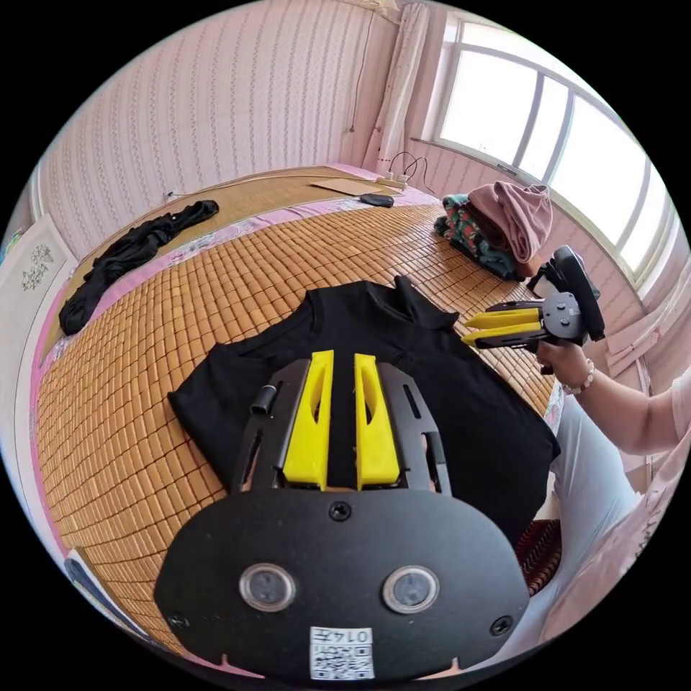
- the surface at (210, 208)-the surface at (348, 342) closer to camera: surface at (348, 342)
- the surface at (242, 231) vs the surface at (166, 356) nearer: surface at (166, 356)
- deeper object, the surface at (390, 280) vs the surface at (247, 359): surface at (390, 280)
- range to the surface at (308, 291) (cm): 40.5
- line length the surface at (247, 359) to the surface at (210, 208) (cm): 87.3
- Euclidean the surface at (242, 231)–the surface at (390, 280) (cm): 52.8
